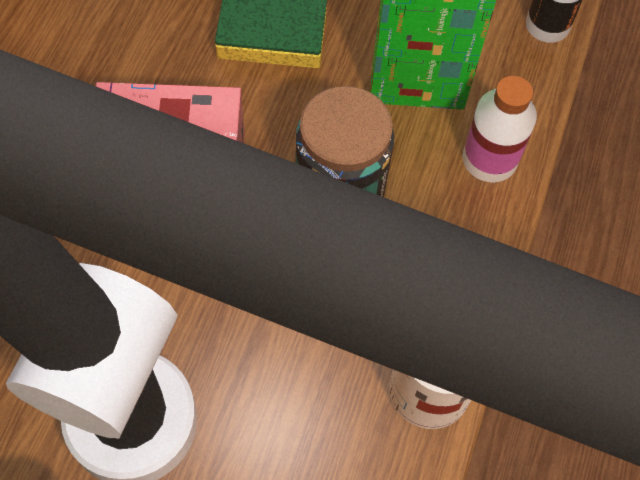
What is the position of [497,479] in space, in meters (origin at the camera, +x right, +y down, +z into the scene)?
(0.308, 0.415, 1.696)

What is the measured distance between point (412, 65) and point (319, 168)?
0.15 m

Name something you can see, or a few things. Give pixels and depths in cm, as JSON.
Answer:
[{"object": "bottle", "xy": [500, 130], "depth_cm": 82.6}, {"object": "jar", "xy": [347, 137], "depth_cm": 78.9}]

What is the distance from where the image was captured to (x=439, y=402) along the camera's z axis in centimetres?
72.2

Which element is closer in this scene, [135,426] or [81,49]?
[135,426]

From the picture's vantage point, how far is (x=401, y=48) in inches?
33.48

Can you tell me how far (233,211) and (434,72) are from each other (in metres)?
0.56

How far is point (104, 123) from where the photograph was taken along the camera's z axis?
1.179 feet

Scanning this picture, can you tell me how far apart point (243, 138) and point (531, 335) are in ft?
1.91

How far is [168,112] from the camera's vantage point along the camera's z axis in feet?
2.72

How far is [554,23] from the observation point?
941mm

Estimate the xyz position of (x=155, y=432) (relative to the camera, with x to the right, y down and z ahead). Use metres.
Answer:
(-0.126, 0.147, 0.749)

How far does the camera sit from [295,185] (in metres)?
0.36

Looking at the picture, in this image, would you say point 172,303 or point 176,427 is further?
point 172,303

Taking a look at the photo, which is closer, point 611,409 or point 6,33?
point 611,409

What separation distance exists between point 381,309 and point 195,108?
515 millimetres

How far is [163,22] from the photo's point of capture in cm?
96.5

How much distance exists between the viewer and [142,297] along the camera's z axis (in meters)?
0.61
